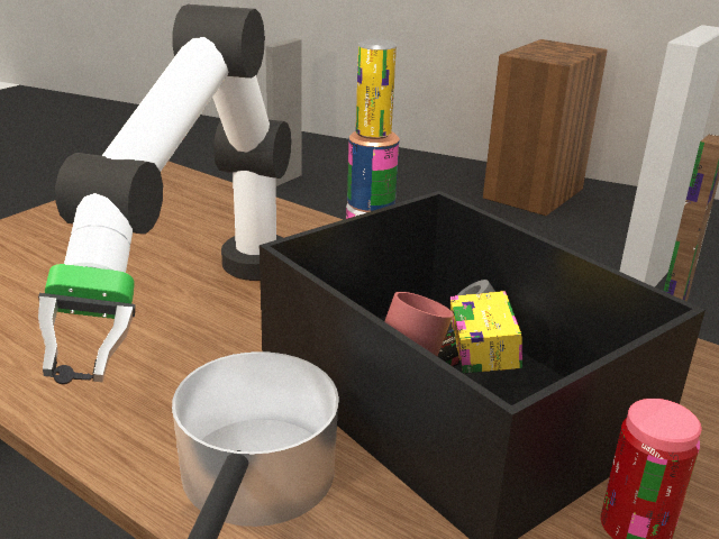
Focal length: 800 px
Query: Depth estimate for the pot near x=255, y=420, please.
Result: Around 92.8 cm.
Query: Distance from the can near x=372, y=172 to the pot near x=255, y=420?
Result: Around 42.3 cm.
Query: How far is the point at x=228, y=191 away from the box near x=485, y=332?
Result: Around 78.3 cm.
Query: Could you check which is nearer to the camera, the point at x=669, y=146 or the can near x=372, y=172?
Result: The can near x=372, y=172.
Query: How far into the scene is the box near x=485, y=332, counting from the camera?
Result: Around 90.6 cm.
